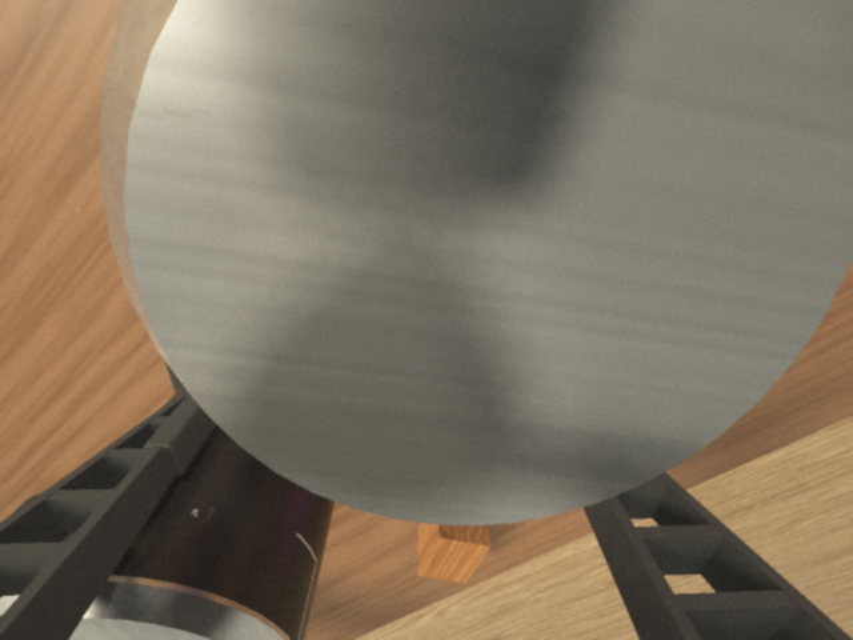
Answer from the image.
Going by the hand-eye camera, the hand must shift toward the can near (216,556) down.
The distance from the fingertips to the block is 0.165 m.
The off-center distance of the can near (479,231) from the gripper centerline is 0.014 m to the right.
